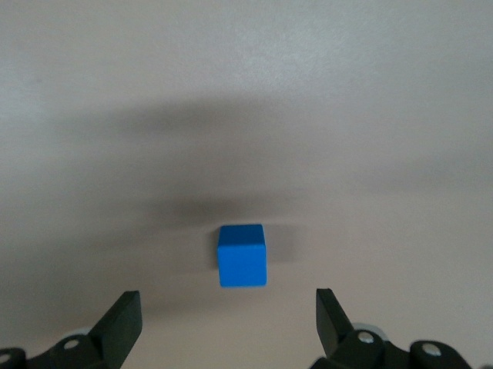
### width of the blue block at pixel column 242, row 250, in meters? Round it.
0.05 meters

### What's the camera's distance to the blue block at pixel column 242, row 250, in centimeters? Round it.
30 centimeters

